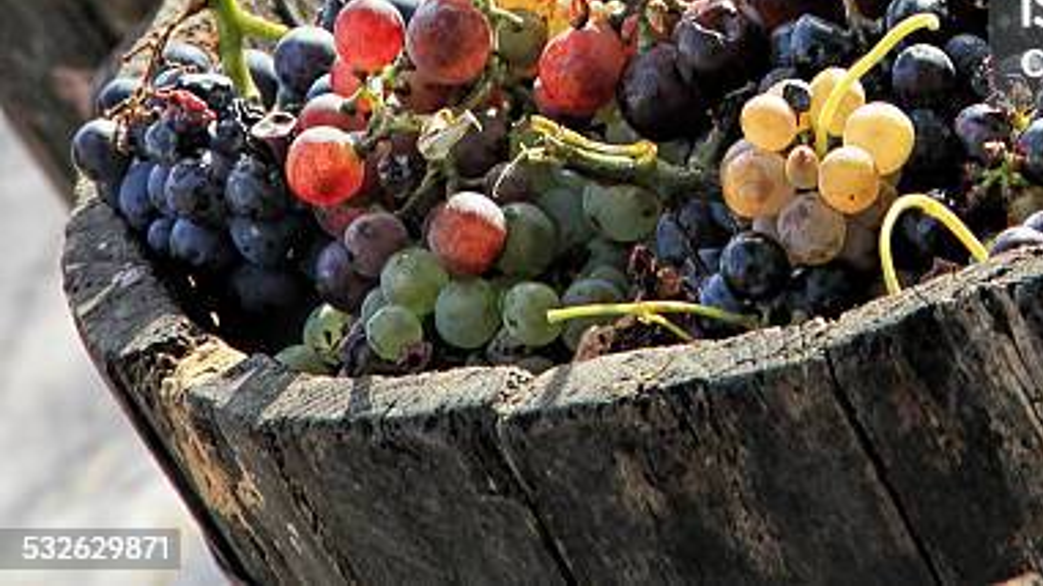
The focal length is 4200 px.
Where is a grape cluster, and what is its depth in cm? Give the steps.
Position in the image: (203, 184)
Edges: (130, 78), (291, 321)
Size in pixels = sqrt((291 - 130)**2 + (321 - 78)**2) = 291 px
Actual size ~ 5.8 cm
Distance = focal length * actual size / size in pixels = 4200 * 5.8 / 291 = 83.7 cm
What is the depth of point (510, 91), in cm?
81.8
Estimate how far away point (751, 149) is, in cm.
77.2
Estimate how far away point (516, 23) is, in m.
0.816
